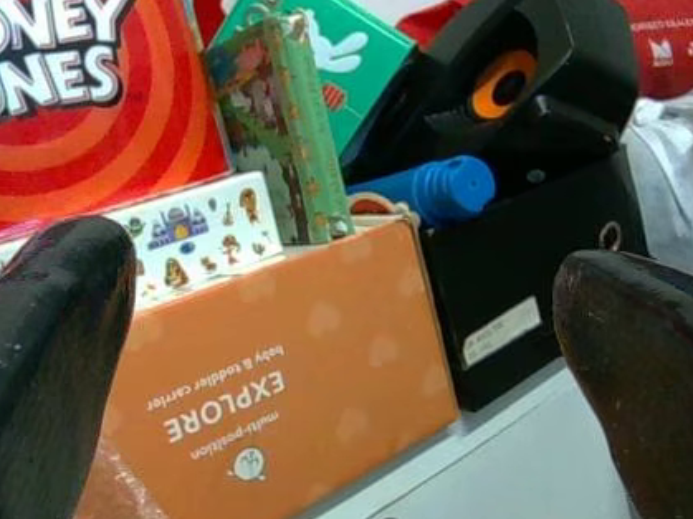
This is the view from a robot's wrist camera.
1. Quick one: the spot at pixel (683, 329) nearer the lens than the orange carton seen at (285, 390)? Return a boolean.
True
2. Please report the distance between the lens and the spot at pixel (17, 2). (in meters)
I'd say 0.343 m.
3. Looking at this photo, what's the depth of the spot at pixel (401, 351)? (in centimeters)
Somewhere near 40.9 cm.
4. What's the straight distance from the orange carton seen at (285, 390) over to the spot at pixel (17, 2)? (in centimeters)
They're about 25.3 cm apart.
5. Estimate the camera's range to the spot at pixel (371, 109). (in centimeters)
About 49.5 cm.
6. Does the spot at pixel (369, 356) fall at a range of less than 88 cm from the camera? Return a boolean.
True
